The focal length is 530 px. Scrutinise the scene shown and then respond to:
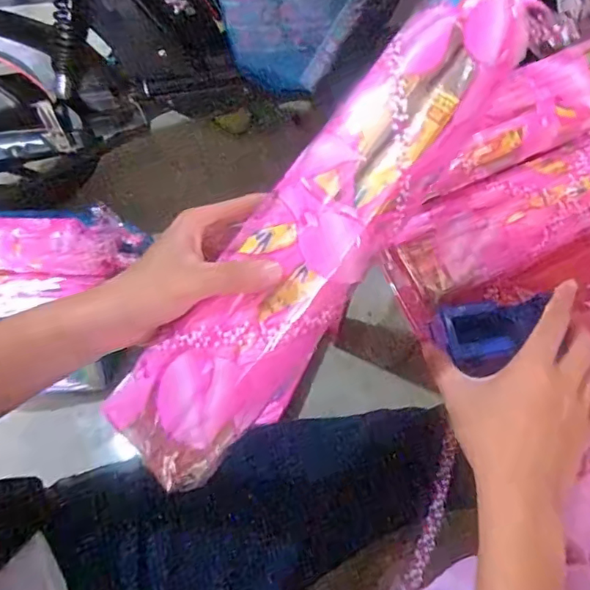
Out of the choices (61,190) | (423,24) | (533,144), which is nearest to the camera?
(423,24)

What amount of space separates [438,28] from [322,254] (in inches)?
6.53

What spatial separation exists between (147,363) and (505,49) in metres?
0.316

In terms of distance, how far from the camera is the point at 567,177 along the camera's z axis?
47.6cm

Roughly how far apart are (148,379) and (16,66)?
853mm

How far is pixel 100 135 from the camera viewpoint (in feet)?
3.291

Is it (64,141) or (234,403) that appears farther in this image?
(64,141)

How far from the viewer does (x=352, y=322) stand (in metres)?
1.026

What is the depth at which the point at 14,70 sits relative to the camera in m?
0.967

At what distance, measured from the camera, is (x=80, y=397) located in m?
1.028

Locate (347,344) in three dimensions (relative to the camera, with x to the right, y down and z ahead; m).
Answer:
(0.102, 0.090, 1.025)

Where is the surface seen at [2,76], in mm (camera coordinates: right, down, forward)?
(-547, -412, 978)

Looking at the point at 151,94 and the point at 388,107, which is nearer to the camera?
the point at 388,107

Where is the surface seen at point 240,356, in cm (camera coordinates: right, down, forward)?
(-3.5, 3.8, 35.8)

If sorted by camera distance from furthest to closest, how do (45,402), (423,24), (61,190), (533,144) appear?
(61,190), (45,402), (533,144), (423,24)

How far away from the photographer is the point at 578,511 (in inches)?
16.31

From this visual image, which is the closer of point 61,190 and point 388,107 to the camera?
point 388,107

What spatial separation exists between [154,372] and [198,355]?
0.113 ft

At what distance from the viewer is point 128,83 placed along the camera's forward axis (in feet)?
3.141

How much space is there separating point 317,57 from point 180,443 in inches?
29.45

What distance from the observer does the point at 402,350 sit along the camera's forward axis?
989 mm

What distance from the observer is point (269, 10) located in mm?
840

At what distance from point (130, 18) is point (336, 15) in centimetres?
35.0
